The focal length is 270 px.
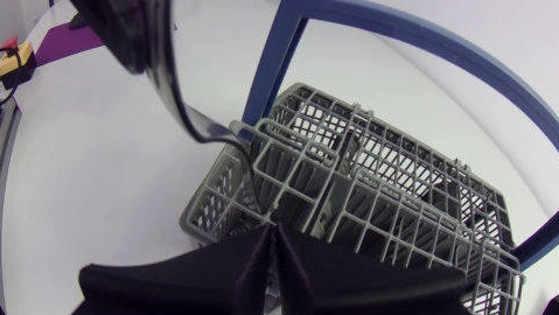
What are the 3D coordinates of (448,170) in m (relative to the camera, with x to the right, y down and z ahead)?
(0.137, 0.010, 0.184)

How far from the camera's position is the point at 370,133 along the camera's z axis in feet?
0.601

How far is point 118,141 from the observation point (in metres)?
0.281

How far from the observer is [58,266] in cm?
17.0

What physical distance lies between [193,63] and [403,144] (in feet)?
1.198

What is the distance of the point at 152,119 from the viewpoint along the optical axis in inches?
12.42

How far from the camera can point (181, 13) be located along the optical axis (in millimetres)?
572

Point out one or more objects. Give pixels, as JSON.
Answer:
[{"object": "basket", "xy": [382, 197]}]

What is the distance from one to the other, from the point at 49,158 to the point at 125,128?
0.114 m

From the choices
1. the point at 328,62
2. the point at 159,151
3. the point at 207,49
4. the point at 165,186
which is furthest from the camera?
the point at 328,62

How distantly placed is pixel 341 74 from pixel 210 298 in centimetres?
50.3

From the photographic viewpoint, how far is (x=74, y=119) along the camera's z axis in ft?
0.942

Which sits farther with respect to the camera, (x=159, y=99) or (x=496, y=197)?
(x=159, y=99)

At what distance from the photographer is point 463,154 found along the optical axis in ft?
1.351

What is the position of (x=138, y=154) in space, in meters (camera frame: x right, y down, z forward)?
(-0.162, -0.004, 0.276)

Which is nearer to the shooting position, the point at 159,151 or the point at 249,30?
the point at 159,151

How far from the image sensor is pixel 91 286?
0.036 m

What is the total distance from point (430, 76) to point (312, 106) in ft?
1.965
